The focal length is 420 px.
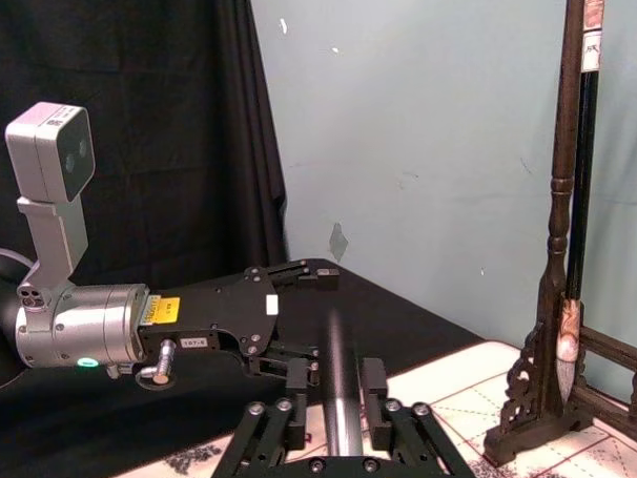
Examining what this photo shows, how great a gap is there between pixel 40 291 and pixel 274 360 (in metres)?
0.157

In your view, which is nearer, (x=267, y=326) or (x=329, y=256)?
(x=267, y=326)

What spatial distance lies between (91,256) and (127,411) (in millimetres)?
497

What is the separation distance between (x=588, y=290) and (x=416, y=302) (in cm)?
25.4

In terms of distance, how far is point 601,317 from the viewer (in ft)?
1.209

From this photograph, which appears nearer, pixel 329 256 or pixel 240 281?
pixel 240 281

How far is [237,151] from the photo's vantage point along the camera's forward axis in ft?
2.961

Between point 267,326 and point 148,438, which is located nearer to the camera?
point 267,326

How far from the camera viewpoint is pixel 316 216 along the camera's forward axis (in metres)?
0.843

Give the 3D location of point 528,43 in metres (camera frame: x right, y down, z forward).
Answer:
(0.196, -0.183, 0.387)

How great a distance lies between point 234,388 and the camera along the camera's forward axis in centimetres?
42.7

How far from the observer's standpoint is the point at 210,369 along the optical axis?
1.531ft

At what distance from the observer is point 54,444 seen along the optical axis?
1.199 ft

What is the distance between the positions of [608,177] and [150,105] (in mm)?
779

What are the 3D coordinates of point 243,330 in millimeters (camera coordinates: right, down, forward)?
(-51, 62, 281)

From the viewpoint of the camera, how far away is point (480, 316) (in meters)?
0.498

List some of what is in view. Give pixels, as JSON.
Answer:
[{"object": "marker", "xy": [337, 380]}]

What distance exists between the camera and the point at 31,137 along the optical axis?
19.6cm
